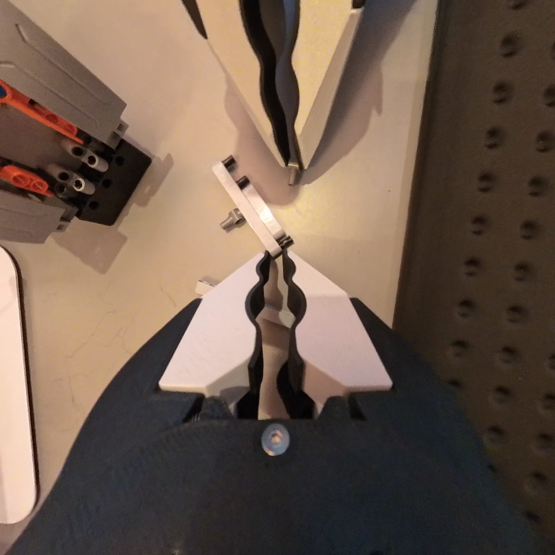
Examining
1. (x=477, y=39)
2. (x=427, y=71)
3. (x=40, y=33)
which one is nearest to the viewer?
(x=40, y=33)

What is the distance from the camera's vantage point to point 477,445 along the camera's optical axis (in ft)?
0.169

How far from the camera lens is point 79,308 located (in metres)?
0.175

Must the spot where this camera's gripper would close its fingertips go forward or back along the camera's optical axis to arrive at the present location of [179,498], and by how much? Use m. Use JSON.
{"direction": "back", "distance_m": 0.110}

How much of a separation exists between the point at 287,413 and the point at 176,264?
0.423 feet

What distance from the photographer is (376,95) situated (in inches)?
5.63

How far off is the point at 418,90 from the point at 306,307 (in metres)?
0.153

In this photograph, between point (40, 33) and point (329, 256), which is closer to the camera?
point (40, 33)

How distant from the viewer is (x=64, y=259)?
175 mm

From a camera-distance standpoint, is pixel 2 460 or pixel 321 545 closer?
pixel 321 545

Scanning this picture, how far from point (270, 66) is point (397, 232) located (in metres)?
0.110

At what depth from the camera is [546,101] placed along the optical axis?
0.114 m

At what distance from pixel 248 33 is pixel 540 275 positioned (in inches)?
6.91

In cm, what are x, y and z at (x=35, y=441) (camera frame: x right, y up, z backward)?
(-19.2, -13.0, -18.5)

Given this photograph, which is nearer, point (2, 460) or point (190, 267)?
point (190, 267)

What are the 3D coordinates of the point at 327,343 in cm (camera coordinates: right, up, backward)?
(1.6, -2.1, -7.5)

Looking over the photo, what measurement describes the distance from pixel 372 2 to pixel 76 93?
0.567ft

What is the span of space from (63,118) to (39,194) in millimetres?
50

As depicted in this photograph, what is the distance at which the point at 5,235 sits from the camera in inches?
4.46

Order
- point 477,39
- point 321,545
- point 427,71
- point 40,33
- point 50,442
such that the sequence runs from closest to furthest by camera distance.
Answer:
point 321,545
point 40,33
point 477,39
point 427,71
point 50,442

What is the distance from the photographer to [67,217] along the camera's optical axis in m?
0.139

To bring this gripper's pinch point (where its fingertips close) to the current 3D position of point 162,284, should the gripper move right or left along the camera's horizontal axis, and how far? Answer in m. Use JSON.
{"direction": "left", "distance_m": 0.082}

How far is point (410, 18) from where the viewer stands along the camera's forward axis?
0.454ft

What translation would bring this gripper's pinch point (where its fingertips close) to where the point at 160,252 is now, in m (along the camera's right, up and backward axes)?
(-0.083, 0.002, -0.014)

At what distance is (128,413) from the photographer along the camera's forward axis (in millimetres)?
57

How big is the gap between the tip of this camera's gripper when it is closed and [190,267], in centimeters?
6.3

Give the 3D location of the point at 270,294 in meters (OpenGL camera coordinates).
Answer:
(-0.004, -0.012, -0.157)
